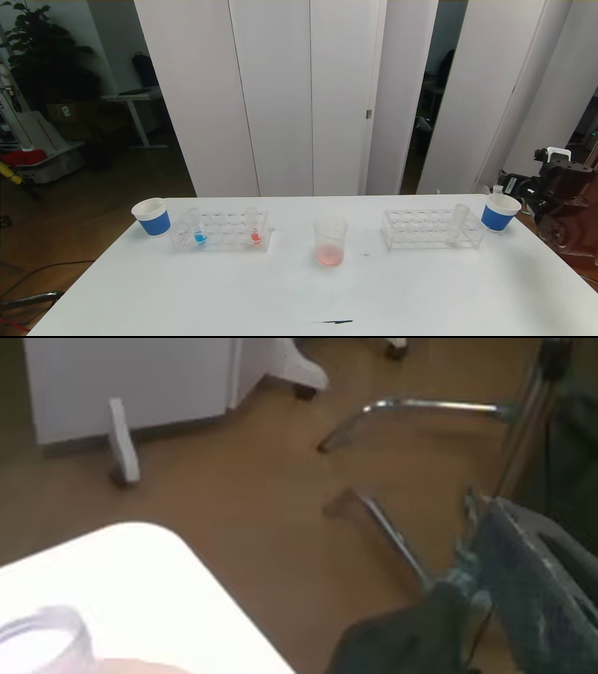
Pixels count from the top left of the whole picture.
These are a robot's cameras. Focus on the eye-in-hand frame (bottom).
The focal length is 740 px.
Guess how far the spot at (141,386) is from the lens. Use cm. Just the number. 140
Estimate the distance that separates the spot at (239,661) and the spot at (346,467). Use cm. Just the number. 123
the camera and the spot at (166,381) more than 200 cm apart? no
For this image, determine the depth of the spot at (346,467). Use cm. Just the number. 152
